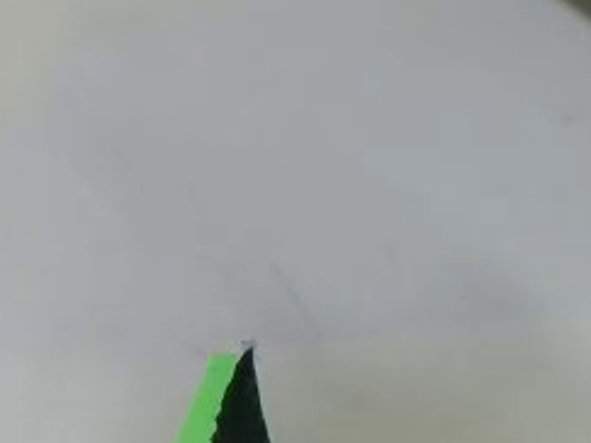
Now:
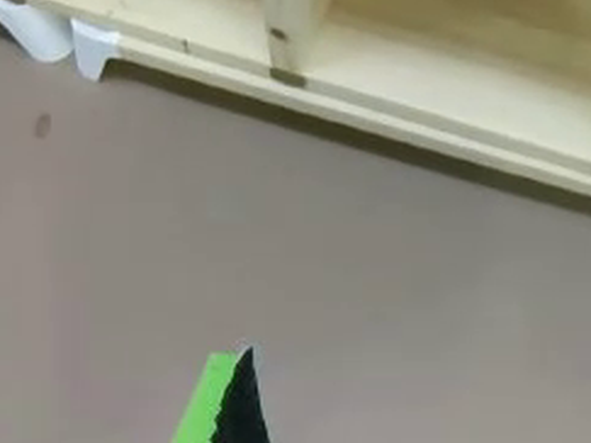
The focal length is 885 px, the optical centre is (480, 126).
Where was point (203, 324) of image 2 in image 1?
[249, 220]
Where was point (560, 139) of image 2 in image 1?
out of view
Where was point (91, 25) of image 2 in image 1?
out of view
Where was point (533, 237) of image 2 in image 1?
out of view
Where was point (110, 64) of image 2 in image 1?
out of view
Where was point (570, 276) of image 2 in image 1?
out of view
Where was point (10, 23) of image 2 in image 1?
out of view
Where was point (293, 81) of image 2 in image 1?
out of view
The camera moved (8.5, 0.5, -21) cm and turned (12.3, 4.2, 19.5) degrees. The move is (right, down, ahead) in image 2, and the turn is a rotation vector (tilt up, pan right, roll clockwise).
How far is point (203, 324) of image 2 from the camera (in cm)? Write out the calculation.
Match in image 1: (249, 220)
Lens distortion: too large to triangulate
Depth by eye ≈ 47.7 cm
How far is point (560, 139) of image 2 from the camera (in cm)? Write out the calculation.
Match in image 1: out of view, so can't triangulate
Depth by eye ≈ 48.4 cm
